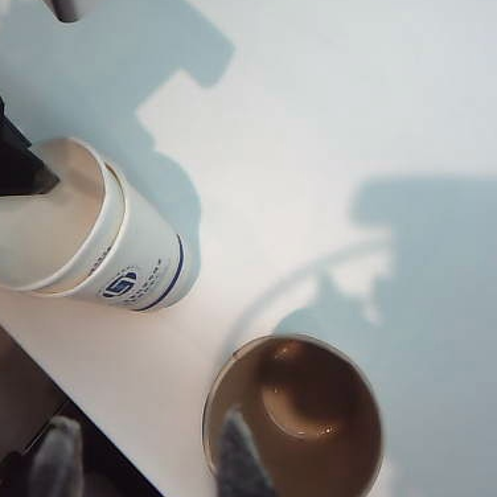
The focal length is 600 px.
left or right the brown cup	right
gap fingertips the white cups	17.0 centimeters
